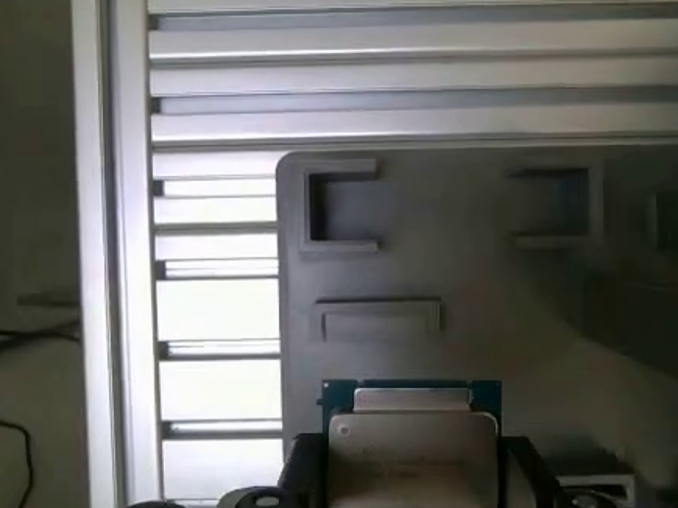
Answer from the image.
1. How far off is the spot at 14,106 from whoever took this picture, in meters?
1.141 meters
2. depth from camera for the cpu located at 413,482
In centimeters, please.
13.7 centimeters
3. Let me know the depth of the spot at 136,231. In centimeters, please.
30.0 centimeters
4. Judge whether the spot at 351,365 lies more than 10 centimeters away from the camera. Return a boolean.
true
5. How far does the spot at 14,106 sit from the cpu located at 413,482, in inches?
47.9 inches
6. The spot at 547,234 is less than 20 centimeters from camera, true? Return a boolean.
false
